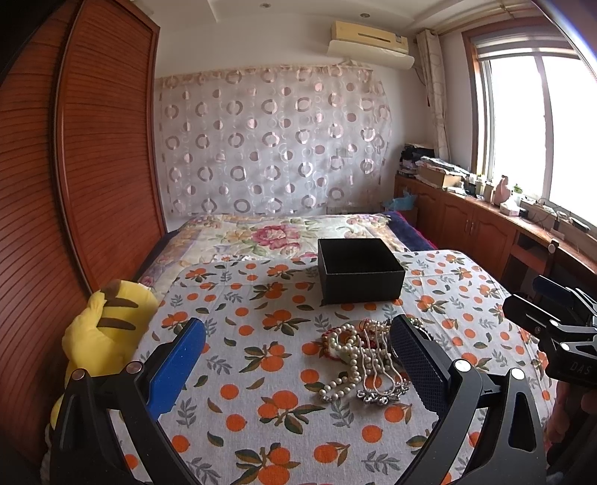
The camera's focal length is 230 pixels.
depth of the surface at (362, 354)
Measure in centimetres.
24.8

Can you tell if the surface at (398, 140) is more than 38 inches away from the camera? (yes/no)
yes

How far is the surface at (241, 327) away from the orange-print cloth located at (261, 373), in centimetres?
8.8

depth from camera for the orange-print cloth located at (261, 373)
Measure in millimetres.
244

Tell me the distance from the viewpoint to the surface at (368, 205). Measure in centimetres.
232.1

